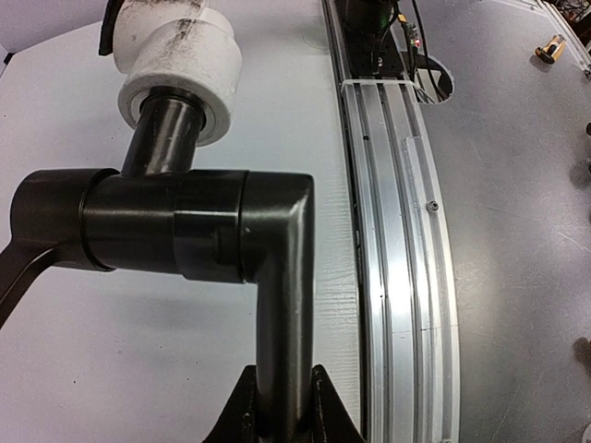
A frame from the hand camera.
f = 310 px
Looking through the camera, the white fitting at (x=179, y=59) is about 79 mm away.
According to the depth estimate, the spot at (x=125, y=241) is 65 mm from the camera.
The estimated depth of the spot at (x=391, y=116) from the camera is 348 mm.
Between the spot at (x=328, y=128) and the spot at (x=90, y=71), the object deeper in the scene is the spot at (x=90, y=71).
